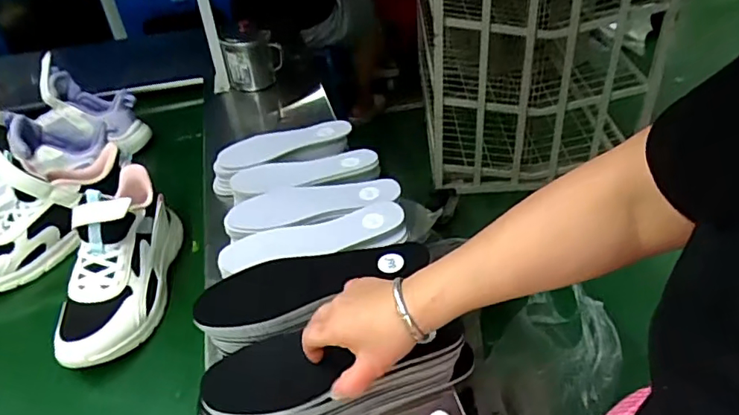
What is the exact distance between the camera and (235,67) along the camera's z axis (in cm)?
103.2

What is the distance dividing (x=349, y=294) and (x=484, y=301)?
4.49 inches

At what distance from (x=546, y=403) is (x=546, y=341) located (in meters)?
0.132

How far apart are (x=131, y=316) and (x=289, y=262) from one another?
20.3cm

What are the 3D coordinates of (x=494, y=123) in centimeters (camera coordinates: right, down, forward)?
(39.0, -26.2, 167.0)

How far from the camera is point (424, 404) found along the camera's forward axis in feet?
1.689

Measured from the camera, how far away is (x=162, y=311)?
2.133ft

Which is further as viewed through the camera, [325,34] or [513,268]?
[325,34]

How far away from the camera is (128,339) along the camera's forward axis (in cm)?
60.6

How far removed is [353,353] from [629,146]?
0.858 ft

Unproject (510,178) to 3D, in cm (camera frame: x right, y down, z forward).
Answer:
(45.6, -9.5, 172.7)

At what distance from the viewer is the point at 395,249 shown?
57.5 centimetres

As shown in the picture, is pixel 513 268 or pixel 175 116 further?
pixel 175 116

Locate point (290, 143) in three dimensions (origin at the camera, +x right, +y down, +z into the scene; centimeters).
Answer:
(-12.2, -9.8, 82.5)

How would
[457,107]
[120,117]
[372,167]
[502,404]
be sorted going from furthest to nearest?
[457,107], [502,404], [120,117], [372,167]

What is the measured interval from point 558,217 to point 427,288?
11.2 centimetres

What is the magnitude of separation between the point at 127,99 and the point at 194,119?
0.428 feet

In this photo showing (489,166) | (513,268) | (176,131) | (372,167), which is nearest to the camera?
(513,268)

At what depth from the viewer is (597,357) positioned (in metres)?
1.126

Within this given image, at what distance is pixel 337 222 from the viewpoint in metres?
0.667

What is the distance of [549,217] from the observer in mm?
394

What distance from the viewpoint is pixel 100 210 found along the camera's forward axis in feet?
1.950
